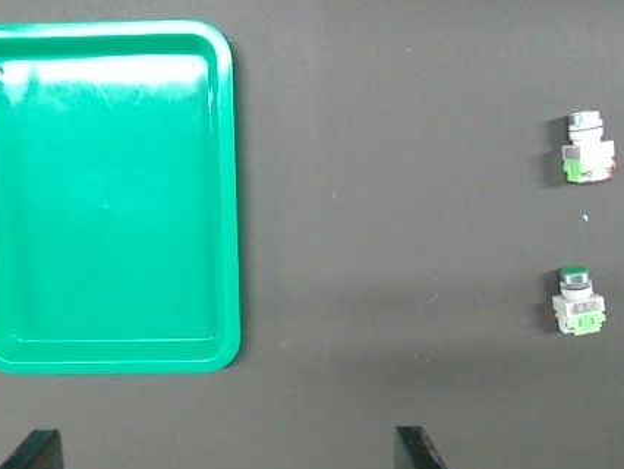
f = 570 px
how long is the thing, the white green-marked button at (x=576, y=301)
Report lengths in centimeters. Around 6.4 cm
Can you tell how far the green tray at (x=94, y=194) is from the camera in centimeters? Around 55.8 cm
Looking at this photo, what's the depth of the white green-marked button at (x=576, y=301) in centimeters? Around 54.4 cm
